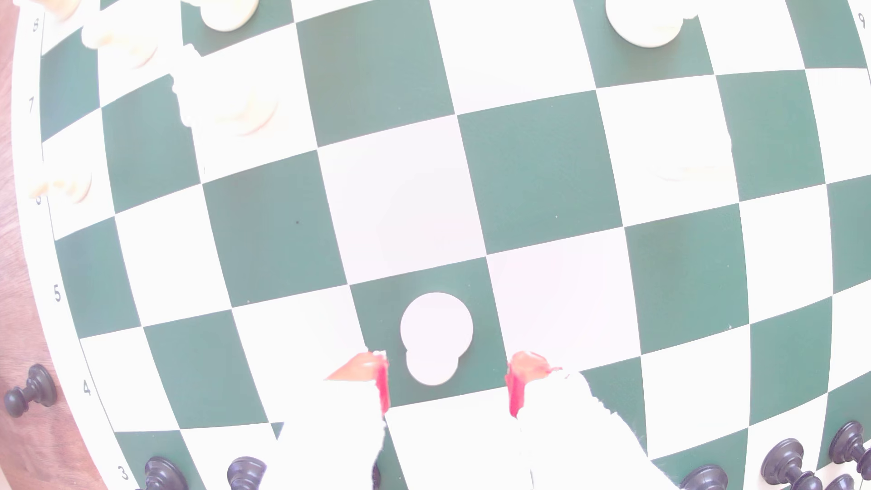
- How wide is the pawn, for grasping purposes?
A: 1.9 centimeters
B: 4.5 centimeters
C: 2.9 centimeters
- A
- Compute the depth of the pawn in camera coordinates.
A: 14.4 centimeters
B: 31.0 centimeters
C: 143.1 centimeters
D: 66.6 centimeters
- A
